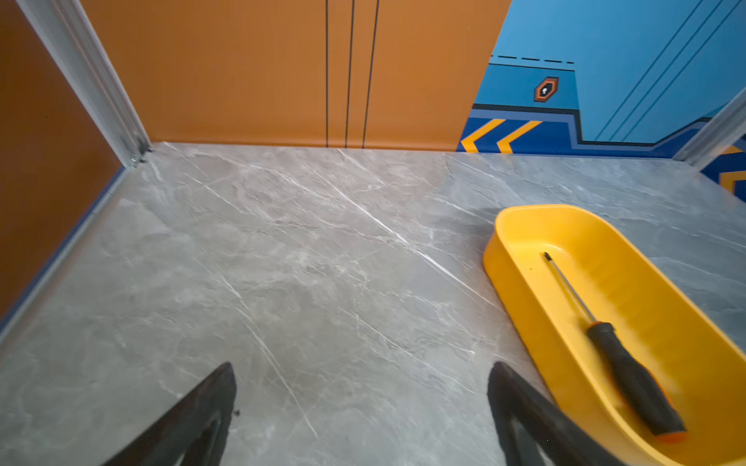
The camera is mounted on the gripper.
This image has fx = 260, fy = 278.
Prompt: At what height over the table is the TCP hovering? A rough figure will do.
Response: About 16 cm

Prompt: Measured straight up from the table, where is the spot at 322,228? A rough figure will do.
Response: About 0 cm

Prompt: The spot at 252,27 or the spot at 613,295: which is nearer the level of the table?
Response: The spot at 613,295

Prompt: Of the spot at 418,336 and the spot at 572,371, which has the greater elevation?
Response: The spot at 572,371

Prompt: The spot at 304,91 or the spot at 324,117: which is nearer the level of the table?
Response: The spot at 324,117

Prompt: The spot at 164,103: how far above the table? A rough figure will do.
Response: About 5 cm

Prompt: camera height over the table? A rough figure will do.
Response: About 27 cm

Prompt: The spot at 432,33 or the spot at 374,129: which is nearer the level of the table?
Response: The spot at 374,129

